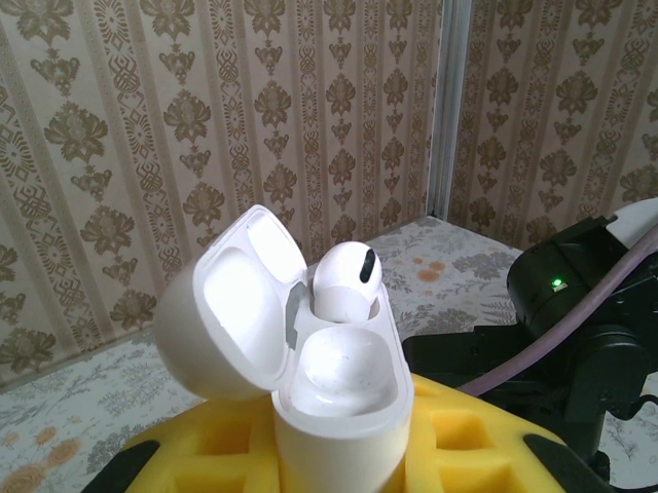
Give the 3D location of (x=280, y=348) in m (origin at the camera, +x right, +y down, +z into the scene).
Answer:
(-0.008, 0.016, 0.063)

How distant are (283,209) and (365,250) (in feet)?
2.145

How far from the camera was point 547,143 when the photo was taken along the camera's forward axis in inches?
29.73

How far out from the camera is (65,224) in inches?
20.55

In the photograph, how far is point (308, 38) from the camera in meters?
0.645

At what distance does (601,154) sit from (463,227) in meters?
0.343

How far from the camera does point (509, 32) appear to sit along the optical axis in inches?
29.33

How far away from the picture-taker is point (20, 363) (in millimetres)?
546

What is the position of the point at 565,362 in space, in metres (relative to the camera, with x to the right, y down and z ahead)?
(0.121, 0.059, 0.205)

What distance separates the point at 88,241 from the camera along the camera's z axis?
548 mm

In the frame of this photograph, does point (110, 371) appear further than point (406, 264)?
No

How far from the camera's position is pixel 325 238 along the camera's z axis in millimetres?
827

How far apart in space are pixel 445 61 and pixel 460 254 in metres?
0.411

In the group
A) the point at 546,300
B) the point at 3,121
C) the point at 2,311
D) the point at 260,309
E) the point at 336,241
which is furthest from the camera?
the point at 336,241

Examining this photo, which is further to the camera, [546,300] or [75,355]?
[75,355]

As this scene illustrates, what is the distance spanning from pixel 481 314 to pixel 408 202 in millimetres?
398

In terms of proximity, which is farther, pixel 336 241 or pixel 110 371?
pixel 336 241

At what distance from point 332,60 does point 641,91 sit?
49.4 cm

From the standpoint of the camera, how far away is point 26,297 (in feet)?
1.717

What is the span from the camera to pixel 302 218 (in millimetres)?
770

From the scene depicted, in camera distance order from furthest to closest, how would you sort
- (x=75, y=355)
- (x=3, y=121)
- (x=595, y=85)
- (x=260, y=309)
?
(x=595, y=85) > (x=75, y=355) > (x=3, y=121) > (x=260, y=309)

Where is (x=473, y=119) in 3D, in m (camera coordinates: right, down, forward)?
(0.305, -0.276, 0.862)

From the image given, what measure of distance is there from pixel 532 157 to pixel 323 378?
0.848 meters
